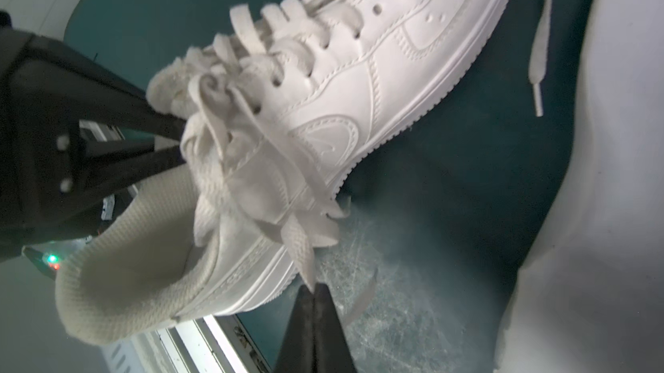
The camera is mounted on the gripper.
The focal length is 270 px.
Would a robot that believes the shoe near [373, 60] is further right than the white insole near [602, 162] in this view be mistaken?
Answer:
yes
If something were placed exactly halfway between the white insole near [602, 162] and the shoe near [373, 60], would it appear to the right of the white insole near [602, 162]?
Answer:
no
